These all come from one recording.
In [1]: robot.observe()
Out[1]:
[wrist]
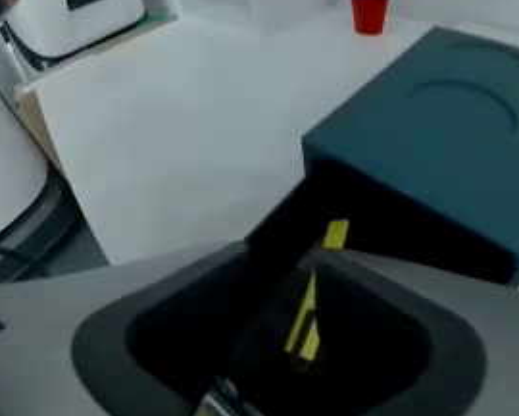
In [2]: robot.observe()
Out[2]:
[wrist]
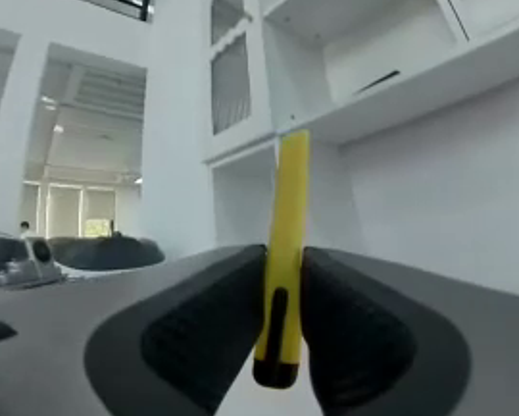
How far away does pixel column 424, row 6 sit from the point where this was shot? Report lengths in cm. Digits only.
48.4

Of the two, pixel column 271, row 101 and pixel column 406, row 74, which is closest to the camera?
pixel column 406, row 74

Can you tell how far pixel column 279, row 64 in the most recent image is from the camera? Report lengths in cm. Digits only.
60.8

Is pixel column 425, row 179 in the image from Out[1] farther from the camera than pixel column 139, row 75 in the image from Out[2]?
no

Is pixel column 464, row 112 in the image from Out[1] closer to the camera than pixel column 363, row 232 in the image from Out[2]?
yes

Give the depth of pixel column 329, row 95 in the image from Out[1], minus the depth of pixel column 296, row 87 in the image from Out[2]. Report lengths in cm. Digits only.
-33.2

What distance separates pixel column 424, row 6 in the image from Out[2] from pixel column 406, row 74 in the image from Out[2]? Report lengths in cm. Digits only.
32.6

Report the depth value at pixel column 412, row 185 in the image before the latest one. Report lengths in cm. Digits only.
14.2

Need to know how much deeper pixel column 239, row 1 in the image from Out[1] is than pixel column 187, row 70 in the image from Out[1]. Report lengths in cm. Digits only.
15.4

